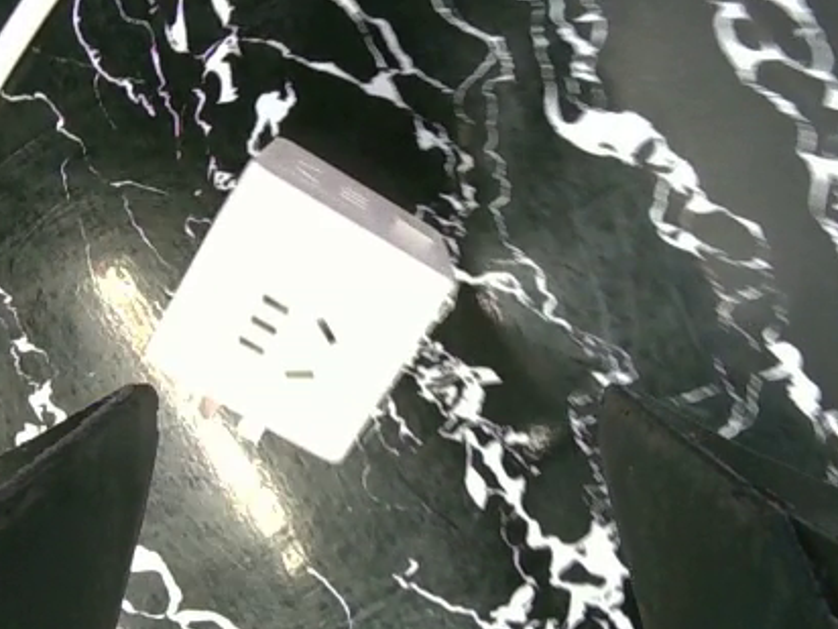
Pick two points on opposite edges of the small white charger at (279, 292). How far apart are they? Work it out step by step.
Physical size ≈ 5.8 cm
Endpoints: (203, 244), (401, 369)
Size in the image = √((401 - 203)² + (369 - 244)²) = 234 px
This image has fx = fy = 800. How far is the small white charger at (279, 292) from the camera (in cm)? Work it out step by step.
Distance = focal length × physical size / size in the image = 800 × 5.8 / 234 = 19.8 cm
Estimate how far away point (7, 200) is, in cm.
24.9
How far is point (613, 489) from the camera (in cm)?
14.1
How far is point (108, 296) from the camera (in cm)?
25.8
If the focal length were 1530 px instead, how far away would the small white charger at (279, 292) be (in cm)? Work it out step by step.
Distance = focal length × physical size / size in the image = 1530 × 5.8 / 234 = 37.9 cm
